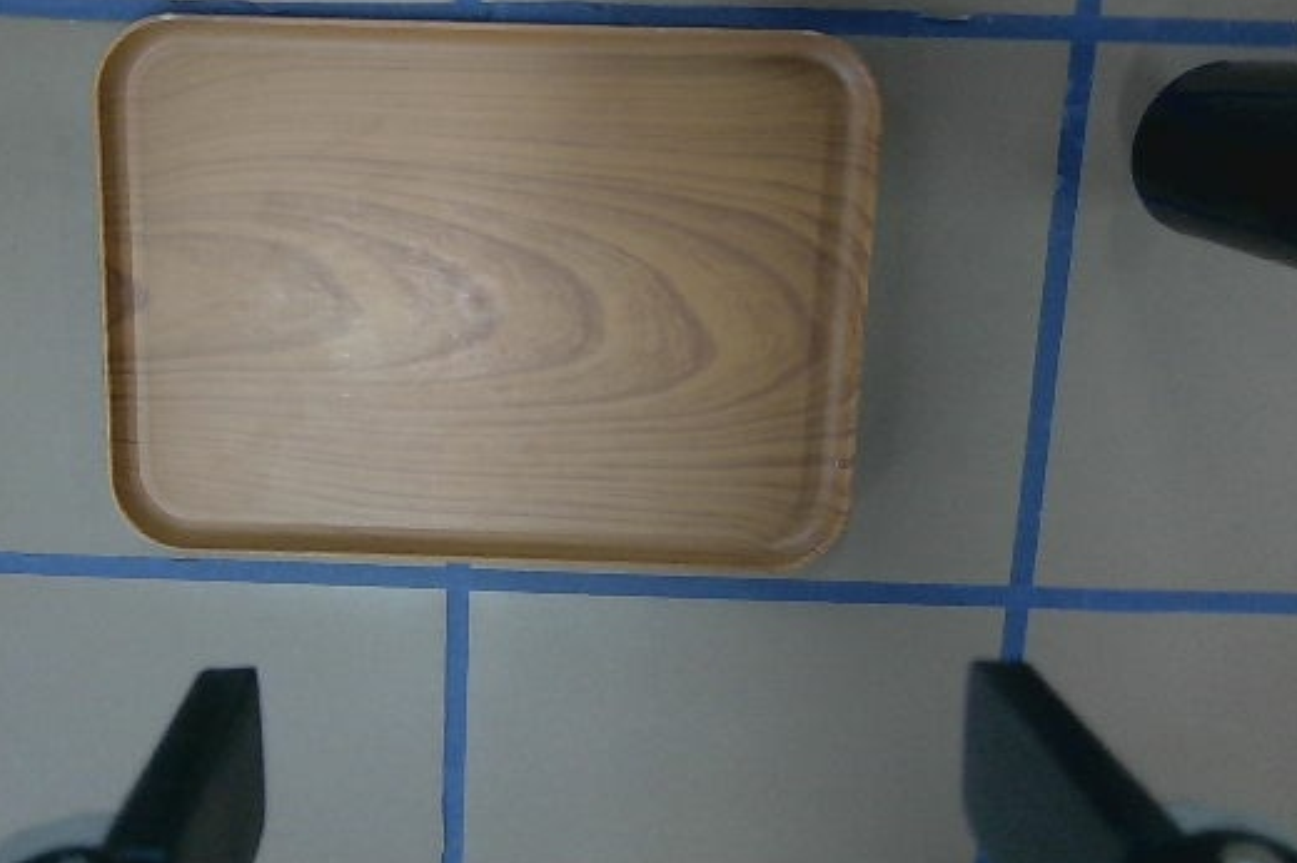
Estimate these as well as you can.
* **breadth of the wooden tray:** 31.1 cm
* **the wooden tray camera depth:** 47.6 cm
